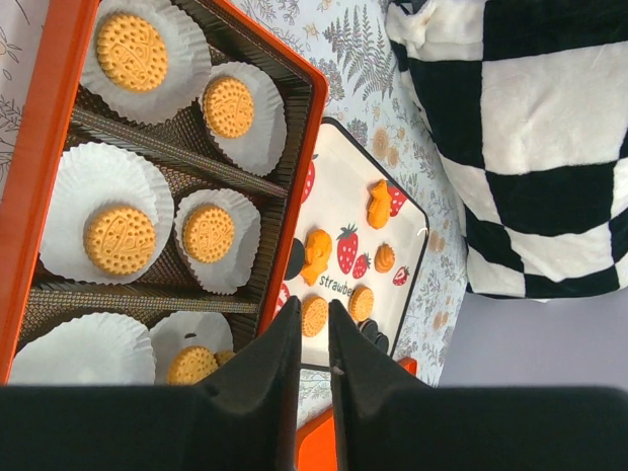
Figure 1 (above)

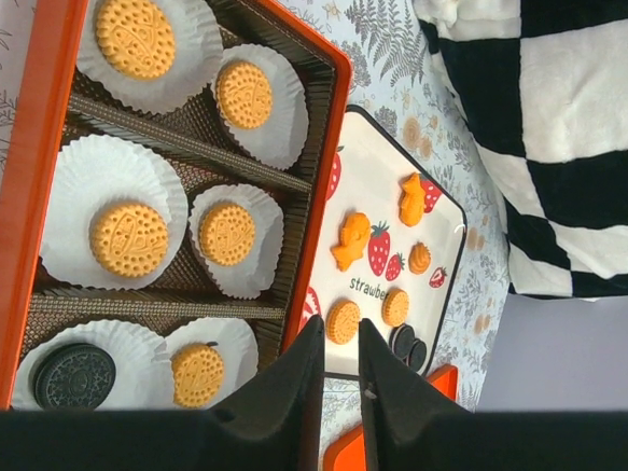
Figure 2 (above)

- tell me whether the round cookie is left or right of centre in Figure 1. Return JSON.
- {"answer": "left"}
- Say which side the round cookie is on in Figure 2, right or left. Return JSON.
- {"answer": "left"}
